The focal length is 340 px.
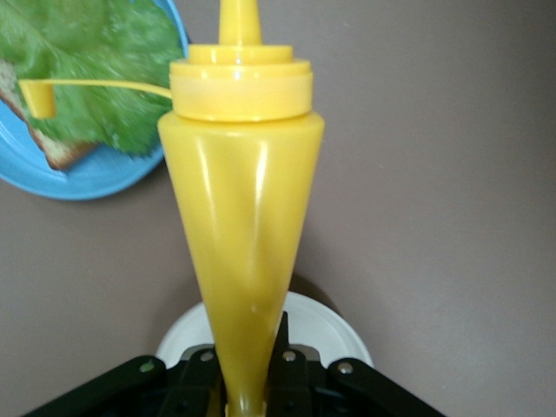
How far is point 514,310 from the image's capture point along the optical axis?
0.305 meters

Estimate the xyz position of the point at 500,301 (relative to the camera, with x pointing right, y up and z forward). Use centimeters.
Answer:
(20.1, -8.3, 30.4)

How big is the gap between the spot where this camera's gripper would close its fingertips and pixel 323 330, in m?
0.151

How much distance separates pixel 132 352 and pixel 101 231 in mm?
120

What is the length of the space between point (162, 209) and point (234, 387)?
21.6 centimetres

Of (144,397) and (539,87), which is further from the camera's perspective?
(539,87)

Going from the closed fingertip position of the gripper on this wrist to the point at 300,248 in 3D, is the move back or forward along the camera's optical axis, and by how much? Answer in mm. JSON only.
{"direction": "forward", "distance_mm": 136}

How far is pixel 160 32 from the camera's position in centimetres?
25.1

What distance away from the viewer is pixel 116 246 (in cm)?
30.5

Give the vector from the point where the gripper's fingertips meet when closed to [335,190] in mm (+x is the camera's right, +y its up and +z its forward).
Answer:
(59, 76, 128)

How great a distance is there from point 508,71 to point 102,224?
0.372m

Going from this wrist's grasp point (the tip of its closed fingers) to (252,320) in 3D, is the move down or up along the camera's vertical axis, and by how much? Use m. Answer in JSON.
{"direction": "up", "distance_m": 0.030}

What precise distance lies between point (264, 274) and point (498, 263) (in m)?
0.296

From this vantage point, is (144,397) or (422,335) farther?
(422,335)

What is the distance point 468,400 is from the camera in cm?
32.0

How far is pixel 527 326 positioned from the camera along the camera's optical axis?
12.08 inches

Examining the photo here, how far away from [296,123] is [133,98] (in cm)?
22.6

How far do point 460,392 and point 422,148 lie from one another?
235 mm

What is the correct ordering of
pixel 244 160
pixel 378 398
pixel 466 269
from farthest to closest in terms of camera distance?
pixel 466 269 → pixel 378 398 → pixel 244 160

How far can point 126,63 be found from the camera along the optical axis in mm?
248

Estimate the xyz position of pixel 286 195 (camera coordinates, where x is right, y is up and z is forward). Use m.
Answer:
(0.001, 0.003, 0.075)

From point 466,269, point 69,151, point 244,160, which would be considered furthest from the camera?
point 466,269

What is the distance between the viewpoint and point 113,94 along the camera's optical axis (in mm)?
250

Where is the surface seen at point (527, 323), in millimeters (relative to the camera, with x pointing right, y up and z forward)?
(228, -105, 306)

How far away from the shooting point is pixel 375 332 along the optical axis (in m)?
0.311

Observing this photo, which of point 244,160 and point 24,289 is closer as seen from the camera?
point 244,160

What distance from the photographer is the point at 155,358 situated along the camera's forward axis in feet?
0.375
